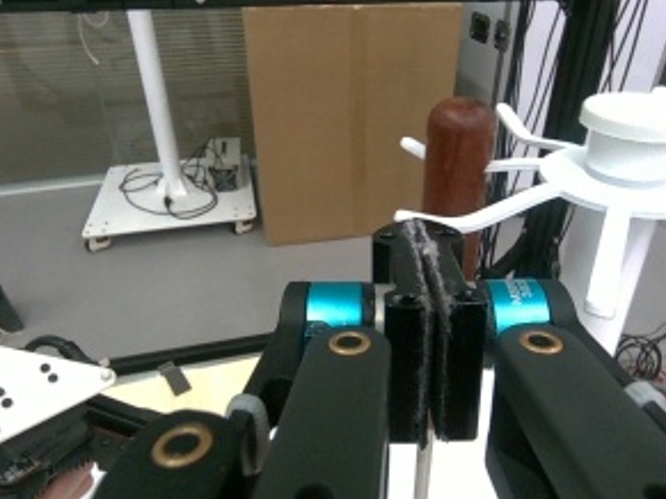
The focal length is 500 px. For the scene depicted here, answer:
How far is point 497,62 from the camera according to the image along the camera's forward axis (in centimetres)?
192.4

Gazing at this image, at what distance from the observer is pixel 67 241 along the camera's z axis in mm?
2081

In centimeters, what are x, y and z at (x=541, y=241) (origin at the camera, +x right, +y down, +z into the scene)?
(60.2, -2.3, 140.4)

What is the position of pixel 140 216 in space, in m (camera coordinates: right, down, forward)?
(-0.782, -0.137, 2.079)

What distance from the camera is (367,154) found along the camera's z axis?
190.1 centimetres

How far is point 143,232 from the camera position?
211.2 cm

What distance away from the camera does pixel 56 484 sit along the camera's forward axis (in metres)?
0.311

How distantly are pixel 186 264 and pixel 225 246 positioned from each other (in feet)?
0.563

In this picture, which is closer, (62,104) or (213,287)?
(213,287)

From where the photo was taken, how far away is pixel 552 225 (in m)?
1.373

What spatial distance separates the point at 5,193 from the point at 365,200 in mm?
1755

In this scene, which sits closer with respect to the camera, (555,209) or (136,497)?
(136,497)

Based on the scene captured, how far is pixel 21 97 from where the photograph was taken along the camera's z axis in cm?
228.0

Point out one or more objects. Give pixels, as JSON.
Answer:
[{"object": "handle", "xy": [458, 152]}]

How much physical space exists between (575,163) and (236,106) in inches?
96.96

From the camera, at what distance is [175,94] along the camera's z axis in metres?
2.344

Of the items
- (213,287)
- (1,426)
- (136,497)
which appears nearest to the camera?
(136,497)

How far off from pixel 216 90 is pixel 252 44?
82.7cm
